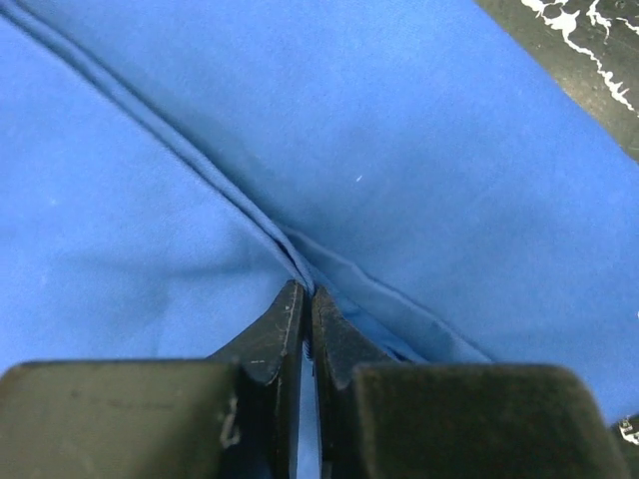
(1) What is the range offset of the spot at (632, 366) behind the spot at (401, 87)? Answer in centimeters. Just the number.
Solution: 2.0
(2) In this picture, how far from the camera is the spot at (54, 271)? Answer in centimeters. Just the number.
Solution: 14.0
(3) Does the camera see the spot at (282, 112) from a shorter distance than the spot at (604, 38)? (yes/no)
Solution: yes
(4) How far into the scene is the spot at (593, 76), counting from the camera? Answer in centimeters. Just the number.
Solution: 16.6
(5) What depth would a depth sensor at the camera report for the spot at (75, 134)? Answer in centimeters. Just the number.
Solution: 12.6
